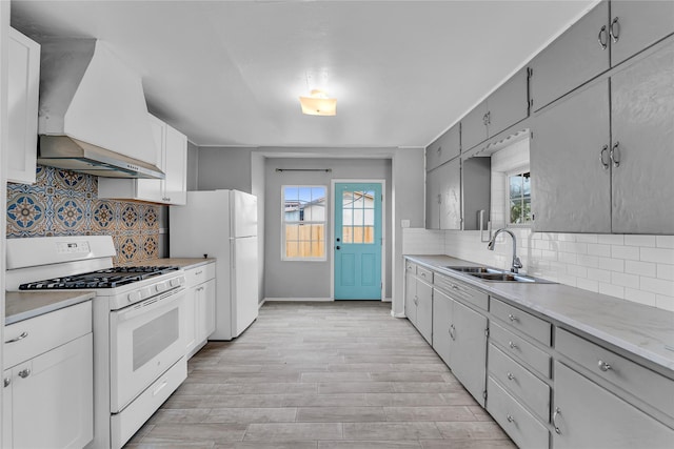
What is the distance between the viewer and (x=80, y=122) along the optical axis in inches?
75.2

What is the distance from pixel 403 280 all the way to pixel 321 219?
1.73 meters

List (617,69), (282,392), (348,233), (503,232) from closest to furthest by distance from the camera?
(617,69) < (282,392) < (503,232) < (348,233)

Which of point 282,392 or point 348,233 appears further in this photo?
point 348,233

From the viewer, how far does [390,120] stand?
11.5ft

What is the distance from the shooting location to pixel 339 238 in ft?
18.1

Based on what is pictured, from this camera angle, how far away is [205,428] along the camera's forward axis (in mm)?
2133

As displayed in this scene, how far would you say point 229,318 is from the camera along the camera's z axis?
3.67 meters

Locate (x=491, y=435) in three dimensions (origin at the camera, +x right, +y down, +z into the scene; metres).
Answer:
(0.94, 1.30, 2.05)

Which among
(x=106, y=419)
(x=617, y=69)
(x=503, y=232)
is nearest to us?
(x=617, y=69)

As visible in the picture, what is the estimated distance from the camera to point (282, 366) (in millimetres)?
3037

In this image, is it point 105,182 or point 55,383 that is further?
point 105,182

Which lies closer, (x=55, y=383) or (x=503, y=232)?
(x=55, y=383)

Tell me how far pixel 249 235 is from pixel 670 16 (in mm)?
3800

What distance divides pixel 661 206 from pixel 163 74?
9.68 ft

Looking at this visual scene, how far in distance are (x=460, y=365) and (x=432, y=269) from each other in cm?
96

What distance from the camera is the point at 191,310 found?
309 cm

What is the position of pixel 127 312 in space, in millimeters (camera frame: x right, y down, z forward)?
(-1198, 507, 1922)

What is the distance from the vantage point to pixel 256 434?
207 centimetres

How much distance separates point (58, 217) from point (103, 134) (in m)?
0.75

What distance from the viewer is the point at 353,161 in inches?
217

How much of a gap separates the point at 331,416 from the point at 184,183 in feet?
8.93

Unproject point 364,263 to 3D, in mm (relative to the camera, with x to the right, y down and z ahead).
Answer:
(461, 644, 5543)
